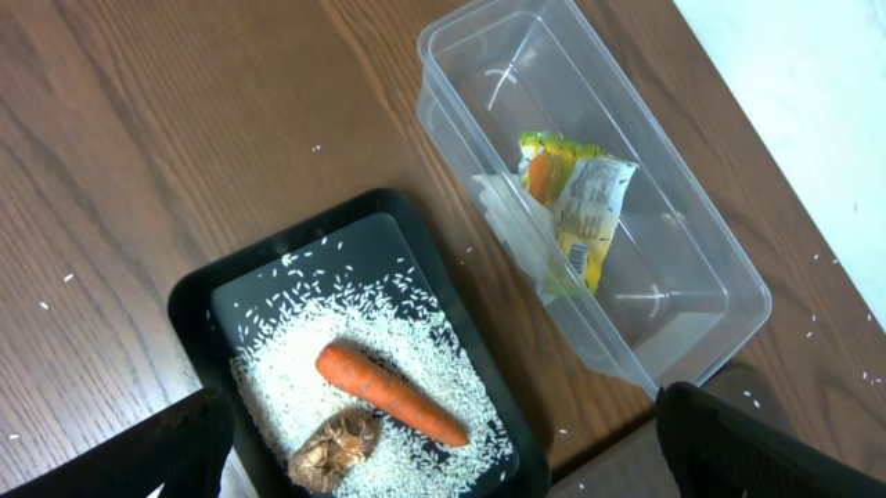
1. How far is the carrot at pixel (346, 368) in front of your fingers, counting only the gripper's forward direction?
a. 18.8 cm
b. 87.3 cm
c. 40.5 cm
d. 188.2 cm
a
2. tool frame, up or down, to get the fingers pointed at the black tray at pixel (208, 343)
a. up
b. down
b
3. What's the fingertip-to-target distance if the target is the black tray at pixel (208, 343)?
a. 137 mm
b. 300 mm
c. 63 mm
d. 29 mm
b
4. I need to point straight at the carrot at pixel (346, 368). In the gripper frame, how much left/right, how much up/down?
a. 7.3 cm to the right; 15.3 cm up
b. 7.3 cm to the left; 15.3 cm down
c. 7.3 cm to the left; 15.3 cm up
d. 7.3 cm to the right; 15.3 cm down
b
